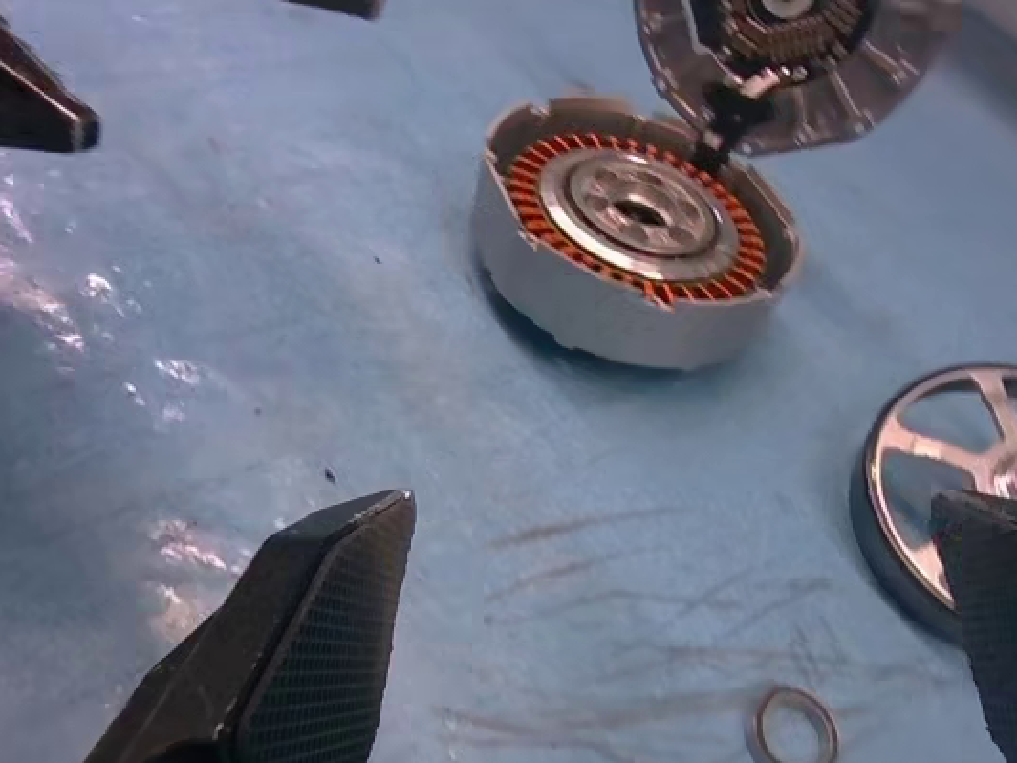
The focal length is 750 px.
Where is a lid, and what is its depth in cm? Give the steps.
Position in the image: (826, 46)
Edge pixels: (649, 62), (930, 62)
Span in pixels = 930 − 649 = 281 px
Real span ≈ 8.1 cm
Depth = focal length × real span ÷ span in pixels = 750 × 8.1 ÷ 281 = 21.6 cm
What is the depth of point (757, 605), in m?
0.177
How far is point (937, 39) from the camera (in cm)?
20.0
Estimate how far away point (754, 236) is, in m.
0.225
